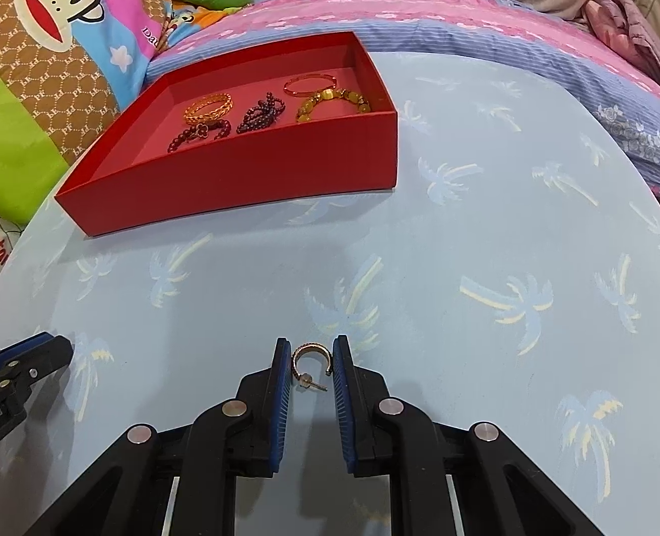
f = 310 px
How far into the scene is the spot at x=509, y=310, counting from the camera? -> approximately 12.7 cm
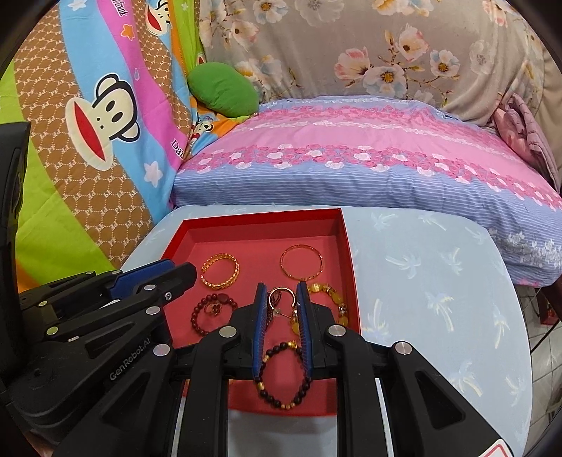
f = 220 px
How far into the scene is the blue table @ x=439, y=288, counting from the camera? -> approximately 21.2 cm
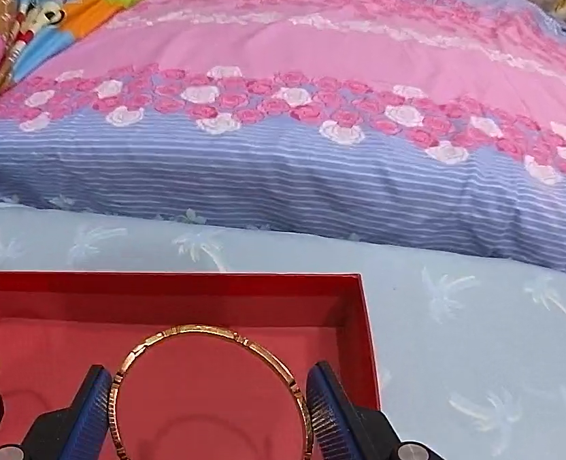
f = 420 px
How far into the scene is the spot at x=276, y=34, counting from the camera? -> approximately 51.8 cm
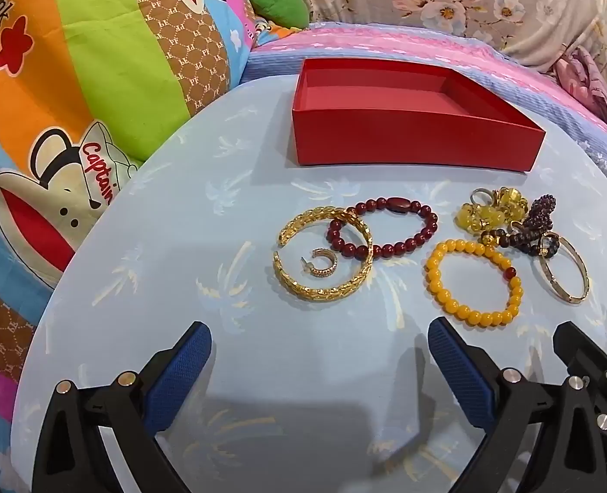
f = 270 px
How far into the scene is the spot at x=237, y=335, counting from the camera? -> approximately 12.6 cm
